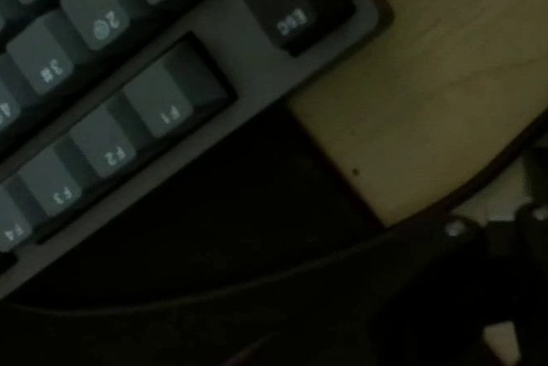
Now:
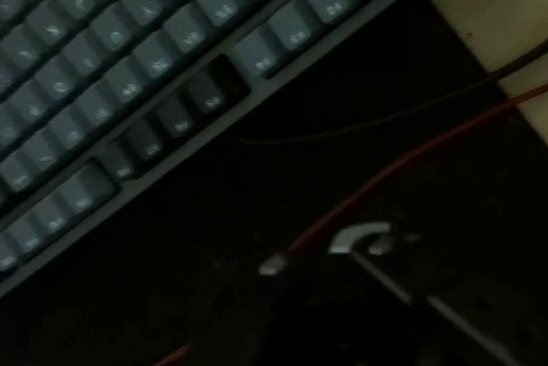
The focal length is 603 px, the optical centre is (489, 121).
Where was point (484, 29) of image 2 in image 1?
[378, 164]
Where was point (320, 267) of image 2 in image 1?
on the gripper
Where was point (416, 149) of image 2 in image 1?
[288, 326]
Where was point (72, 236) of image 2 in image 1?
out of view
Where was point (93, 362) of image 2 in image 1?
out of view
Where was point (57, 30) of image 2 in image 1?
out of view
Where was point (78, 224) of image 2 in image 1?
out of view
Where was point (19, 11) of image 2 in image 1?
out of view
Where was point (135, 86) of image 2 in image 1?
out of view
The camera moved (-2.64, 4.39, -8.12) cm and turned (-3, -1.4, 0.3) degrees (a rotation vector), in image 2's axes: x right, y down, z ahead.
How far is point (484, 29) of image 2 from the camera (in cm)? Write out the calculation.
In image 1: (378, 164)
Lens distortion: small
Without the rotation = (378, 164) rotated by (3, 1.4, -0.3) degrees = (394, 133)
Disparity in y = 133 − 29 = 104 px
Pixels from centre = 133 − 121 = 12 px
Depth = (focal length × move down − pixels from centre × move ahead) ÷ disparity = (603 × 4.39 − 12 × (-8.12)) ÷ 104 = (2647.17 − (-97.44)) ÷ 104 = 2744.61 ÷ 104 = 26.4 cm
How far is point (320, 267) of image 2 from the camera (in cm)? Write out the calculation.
In image 1: it moves with the camera, so can't triangulate
Depth by eye ≈ 11.7 cm
